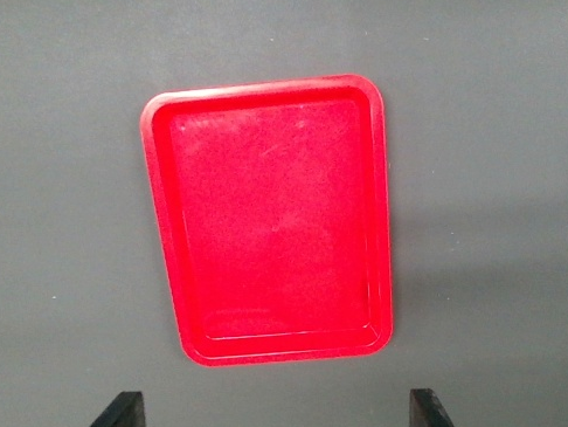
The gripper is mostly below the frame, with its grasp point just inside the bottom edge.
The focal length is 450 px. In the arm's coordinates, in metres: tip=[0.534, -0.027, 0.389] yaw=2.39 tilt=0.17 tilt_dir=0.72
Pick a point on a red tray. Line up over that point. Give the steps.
Red tray: pixel (269, 172)
Going straight down, the gripper lands at: (304, 216)
Gap right in the image ≈ -0.041 m
Gap up in the image ≈ 0.053 m
Image right, in the arm's axes = (cos(yaw), sin(yaw)) = (cos(2.39), sin(2.39)) = (-0.731, 0.683)
Image up, in the arm's axes = (-sin(yaw), cos(yaw)) = (-0.683, -0.731)
Move = gap right · image right + gap up · image up = -0.041 · (-0.731, 0.683) + 0.053 · (-0.683, -0.731) = (-0.006, -0.067) m
Target = tip + move = (0.534, -0.027) + (-0.006, -0.067) = (0.528, -0.094) m
Distance to move = √((-0.006)² + (-0.067)²) = 0.067 m
Lined up before the move (within 0.02 m)? 0.067 ≥ 0.02, so no
